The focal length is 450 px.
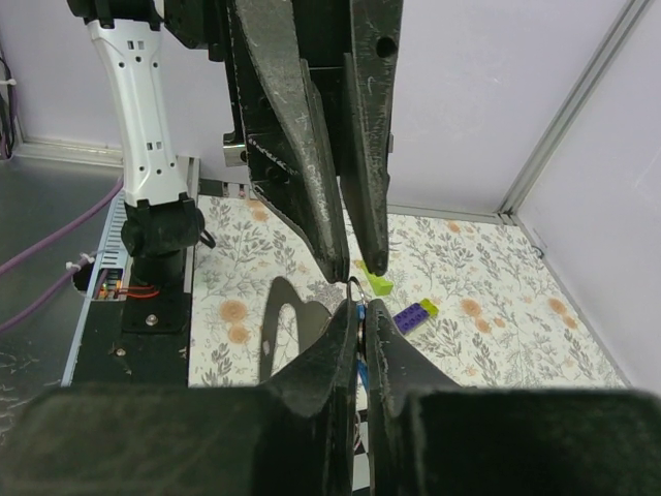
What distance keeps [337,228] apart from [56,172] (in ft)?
2.534

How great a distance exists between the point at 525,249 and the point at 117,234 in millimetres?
784

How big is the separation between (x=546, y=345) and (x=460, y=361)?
18.8cm

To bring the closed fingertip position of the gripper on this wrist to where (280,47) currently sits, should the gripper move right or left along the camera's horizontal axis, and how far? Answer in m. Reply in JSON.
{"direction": "left", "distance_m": 0.027}

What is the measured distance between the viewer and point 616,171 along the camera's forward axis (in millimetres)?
800

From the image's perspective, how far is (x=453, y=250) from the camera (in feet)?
2.864

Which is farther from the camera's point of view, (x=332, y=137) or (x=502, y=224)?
(x=502, y=224)

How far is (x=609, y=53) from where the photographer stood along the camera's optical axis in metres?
0.812

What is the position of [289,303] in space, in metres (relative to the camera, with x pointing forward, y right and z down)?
(0.676, -0.060, 0.083)

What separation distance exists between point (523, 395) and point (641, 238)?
0.885 m

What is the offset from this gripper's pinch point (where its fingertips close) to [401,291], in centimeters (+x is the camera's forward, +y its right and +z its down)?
(60.2, 11.0, 5.4)

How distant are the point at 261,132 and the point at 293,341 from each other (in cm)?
47.7

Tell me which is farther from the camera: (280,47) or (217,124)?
(217,124)

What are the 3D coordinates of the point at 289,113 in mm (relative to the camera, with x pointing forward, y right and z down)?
(149, -13, -44)

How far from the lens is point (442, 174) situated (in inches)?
38.93

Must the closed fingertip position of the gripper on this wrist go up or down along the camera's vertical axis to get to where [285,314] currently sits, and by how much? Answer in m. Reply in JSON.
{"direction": "down", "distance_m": 0.077}

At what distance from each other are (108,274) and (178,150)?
0.316 m

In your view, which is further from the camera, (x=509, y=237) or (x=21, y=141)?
(x=509, y=237)

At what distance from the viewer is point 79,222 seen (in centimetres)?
68.4

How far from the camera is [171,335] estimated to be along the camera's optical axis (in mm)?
587

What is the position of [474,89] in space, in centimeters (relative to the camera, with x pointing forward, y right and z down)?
(85.3, 28.1, -30.9)

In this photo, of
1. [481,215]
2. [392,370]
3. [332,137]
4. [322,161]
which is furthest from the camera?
[481,215]

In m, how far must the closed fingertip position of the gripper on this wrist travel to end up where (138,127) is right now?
0.446

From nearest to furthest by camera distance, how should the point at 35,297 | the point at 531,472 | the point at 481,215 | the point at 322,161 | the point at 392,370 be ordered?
the point at 531,472
the point at 392,370
the point at 322,161
the point at 35,297
the point at 481,215

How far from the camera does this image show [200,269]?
685 mm

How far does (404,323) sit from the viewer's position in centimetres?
67.6

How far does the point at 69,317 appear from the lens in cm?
57.3
